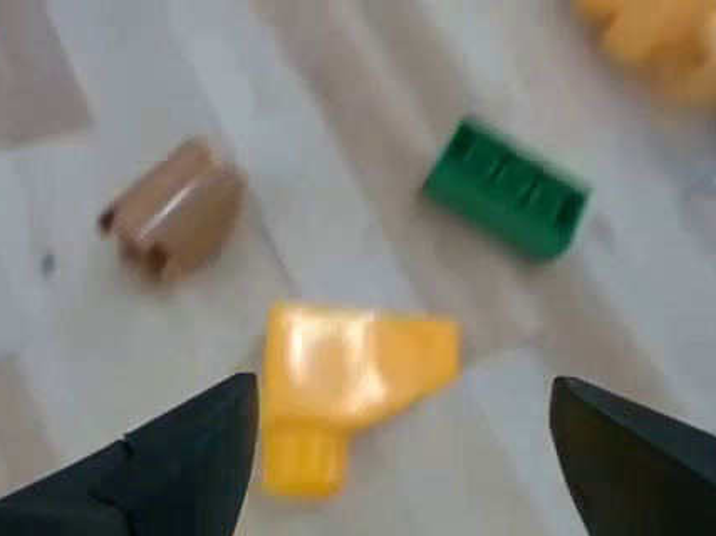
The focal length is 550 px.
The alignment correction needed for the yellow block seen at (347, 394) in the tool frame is 13 millimeters to the left and 28 millimeters down.
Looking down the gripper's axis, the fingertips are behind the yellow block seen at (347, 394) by 50 millimeters.
